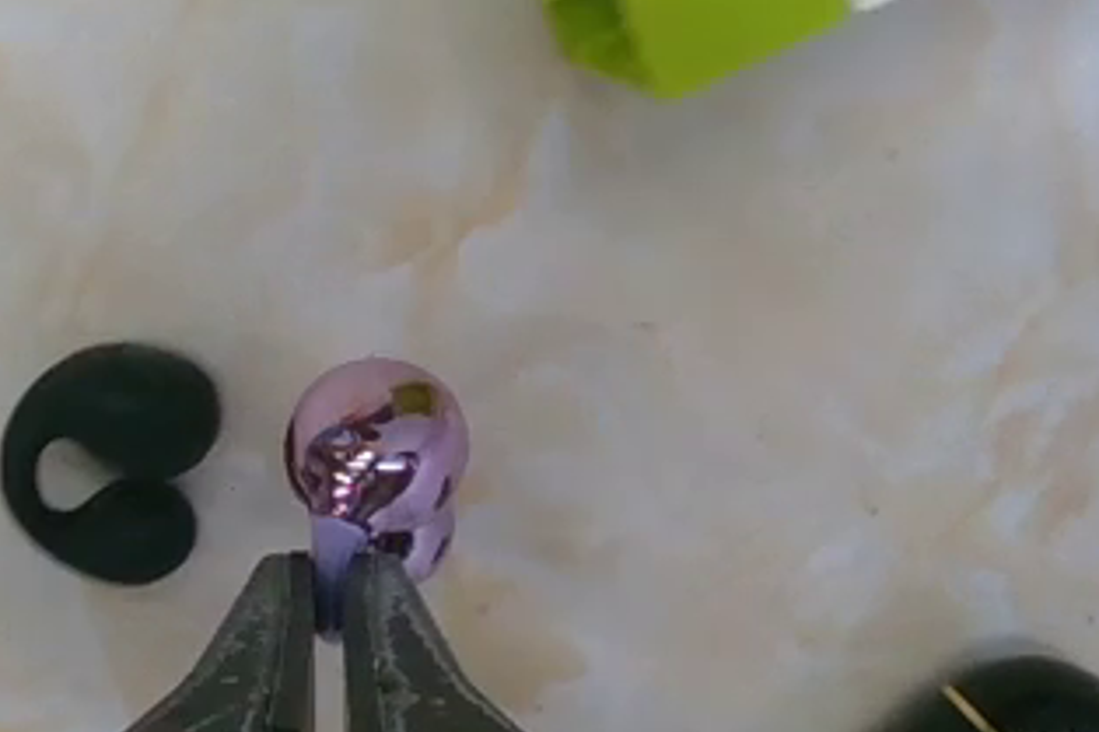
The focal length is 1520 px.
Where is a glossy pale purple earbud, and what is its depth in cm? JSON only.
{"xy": [379, 429], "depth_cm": 15.4}
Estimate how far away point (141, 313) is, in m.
0.164
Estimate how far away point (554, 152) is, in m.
0.167
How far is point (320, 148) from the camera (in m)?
0.162
